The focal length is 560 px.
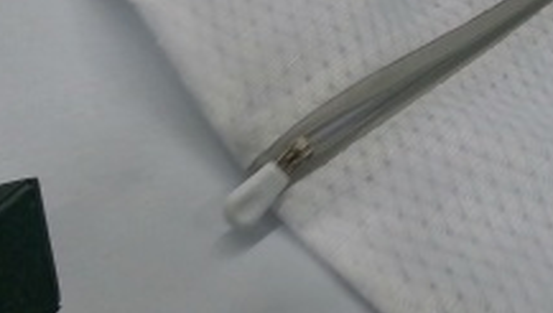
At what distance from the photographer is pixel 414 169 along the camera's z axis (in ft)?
0.55

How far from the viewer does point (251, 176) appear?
161 mm

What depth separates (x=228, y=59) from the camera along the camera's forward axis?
0.613 feet

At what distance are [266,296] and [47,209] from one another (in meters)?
0.07

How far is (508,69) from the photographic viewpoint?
19.2 cm

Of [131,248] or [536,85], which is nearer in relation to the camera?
[131,248]

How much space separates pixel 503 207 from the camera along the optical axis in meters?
0.16

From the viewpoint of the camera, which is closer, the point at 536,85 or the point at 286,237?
the point at 286,237

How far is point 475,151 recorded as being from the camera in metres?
0.17

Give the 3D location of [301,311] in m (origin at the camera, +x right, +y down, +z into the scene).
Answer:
(0.007, 0.041, 0.143)

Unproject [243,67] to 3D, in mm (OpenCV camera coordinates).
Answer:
(-11, -29, 186)

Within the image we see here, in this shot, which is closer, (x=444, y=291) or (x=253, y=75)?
(x=444, y=291)

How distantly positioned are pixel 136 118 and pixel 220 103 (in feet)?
0.09

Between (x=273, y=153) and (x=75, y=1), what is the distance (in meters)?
0.10

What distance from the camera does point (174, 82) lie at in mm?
184

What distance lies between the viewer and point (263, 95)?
181mm

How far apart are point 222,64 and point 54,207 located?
0.07 m

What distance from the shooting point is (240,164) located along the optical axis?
167mm

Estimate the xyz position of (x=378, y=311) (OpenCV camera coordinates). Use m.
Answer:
(0.027, 0.041, 0.144)

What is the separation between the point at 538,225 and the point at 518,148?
27 millimetres
